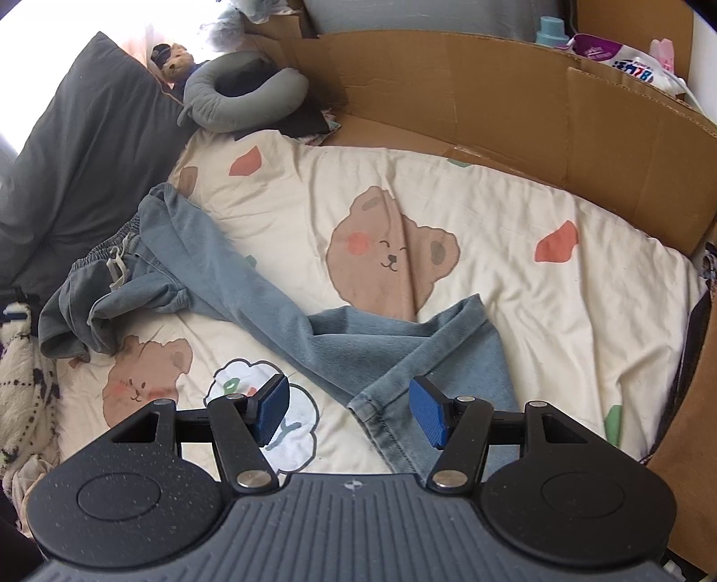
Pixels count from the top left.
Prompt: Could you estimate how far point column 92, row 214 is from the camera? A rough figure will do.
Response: 59 centimetres

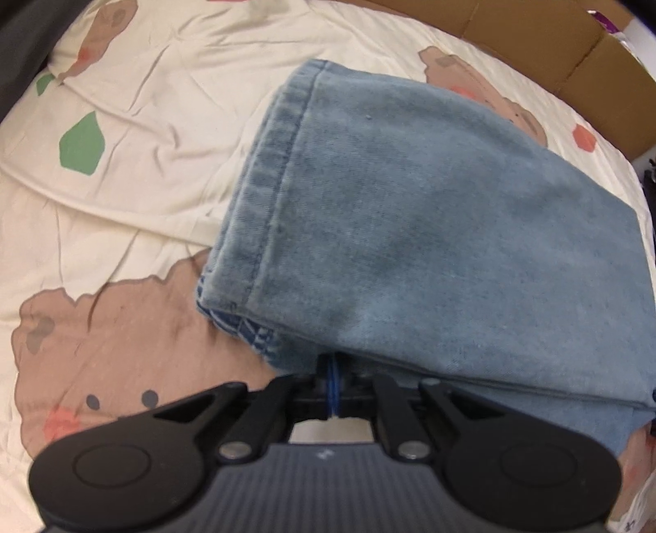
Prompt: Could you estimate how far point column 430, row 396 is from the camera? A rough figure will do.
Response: 8 centimetres

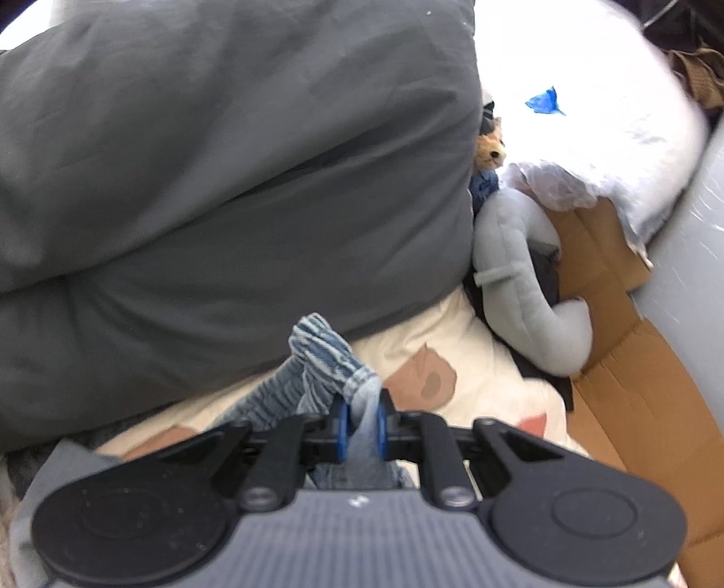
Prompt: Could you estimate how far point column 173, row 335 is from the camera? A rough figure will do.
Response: 30 centimetres

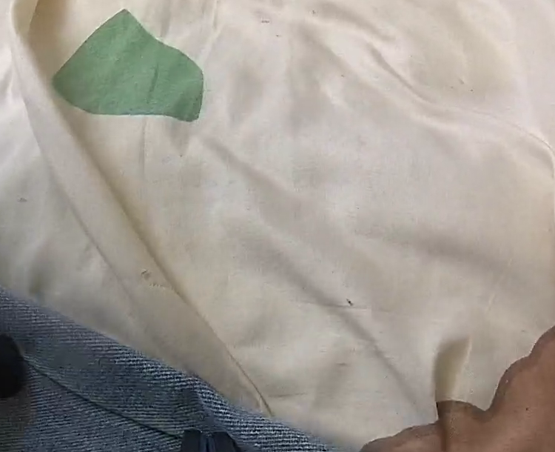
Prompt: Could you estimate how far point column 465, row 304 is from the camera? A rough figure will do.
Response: 15 centimetres

